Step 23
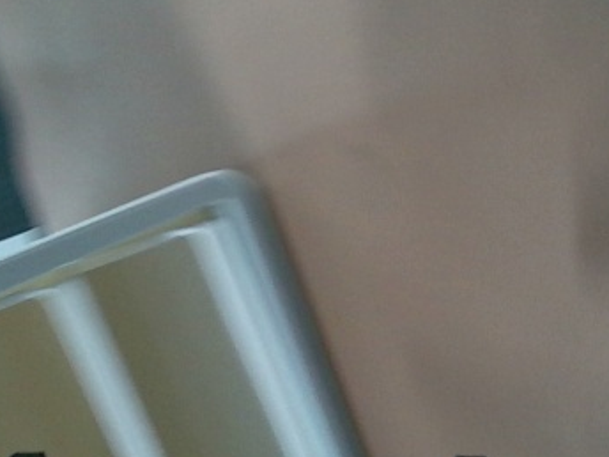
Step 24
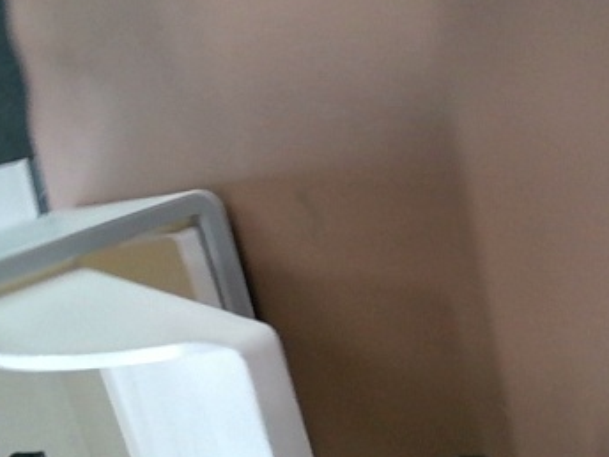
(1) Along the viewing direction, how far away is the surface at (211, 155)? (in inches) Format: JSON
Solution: {"result_in": 14.6}
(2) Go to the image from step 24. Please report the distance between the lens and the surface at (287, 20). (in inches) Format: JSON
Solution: {"result_in": 10.8}
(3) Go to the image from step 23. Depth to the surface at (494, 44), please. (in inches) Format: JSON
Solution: {"result_in": 6.9}
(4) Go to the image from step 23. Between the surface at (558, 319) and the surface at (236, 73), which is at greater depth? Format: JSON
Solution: {"result": "surface at (236, 73)"}
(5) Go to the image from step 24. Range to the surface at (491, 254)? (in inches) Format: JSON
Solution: {"result_in": 8.7}
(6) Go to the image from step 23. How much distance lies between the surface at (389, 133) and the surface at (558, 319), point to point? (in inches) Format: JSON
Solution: {"result_in": 3.0}
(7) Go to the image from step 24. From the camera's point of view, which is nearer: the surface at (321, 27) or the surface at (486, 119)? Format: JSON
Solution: {"result": "surface at (486, 119)"}
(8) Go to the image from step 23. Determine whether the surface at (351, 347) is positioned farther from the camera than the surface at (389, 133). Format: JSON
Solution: {"result": true}
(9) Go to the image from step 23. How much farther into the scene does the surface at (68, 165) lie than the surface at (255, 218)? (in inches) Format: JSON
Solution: {"result_in": 9.4}
